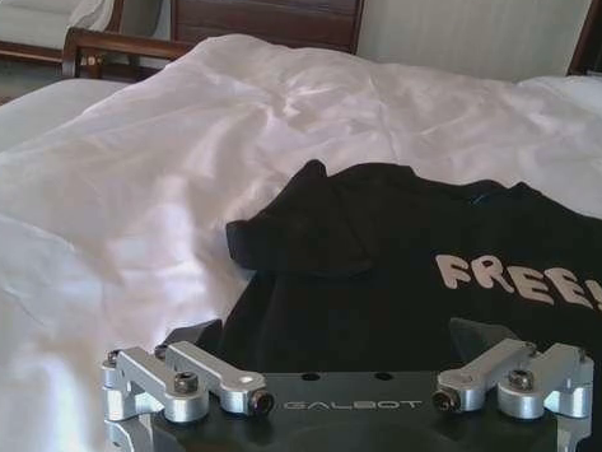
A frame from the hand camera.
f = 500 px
The real-world distance between the point at (242, 4) and the point at (452, 54) is approximately 1.5 m.
From the viewpoint of this photo, the point at (452, 54) is 3.5 m away.
Along the camera's viewing axis, the point at (242, 4) is 2.9 m out.
The distance of the point at (549, 26) from the point at (425, 199) is about 3.4 m.
In the real scene, the point at (210, 120) and the point at (382, 133) are separated by 0.3 m, point to point.
Looking through the camera, the point at (425, 199) is about 0.6 m away.
The nearer to the camera, of the point at (382, 133) and the point at (40, 51), is the point at (382, 133).
The point at (210, 120) lies at roughly 0.8 m from the camera.
